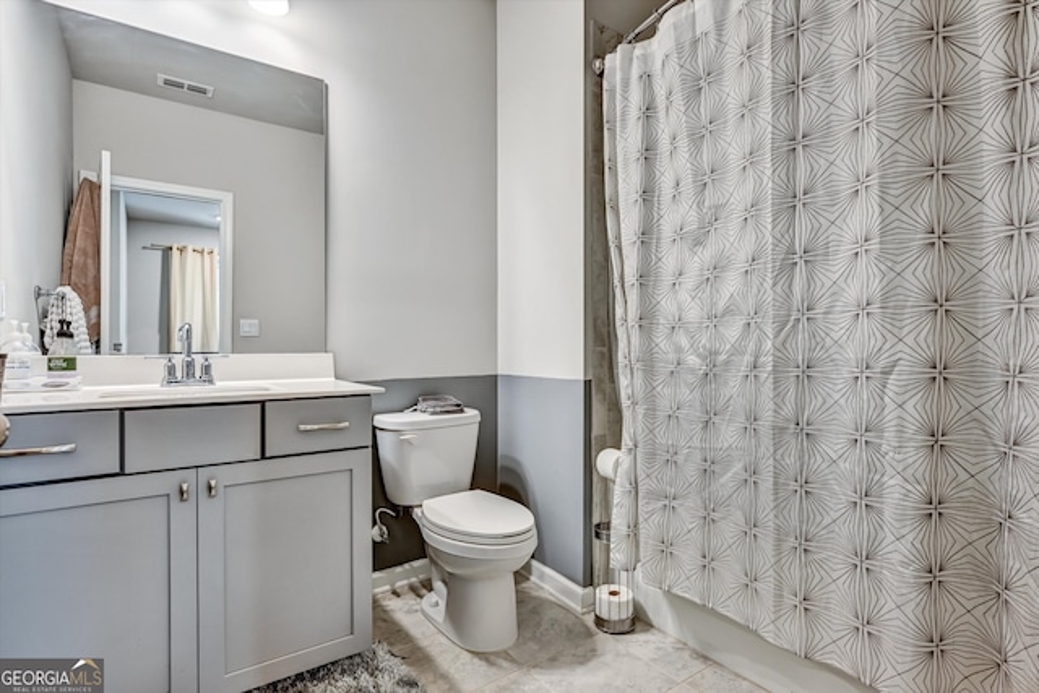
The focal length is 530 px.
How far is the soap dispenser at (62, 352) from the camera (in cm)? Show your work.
Endpoints: (64, 319), (61, 378)
Actual size ≈ 18.2 cm
Apparent size = sqrt((64 - 61)^2 + (378 - 319)^2) = 59 px
Distance = focal length * actual size / apparent size = 530 * 18.2 / 59 = 163.5 cm
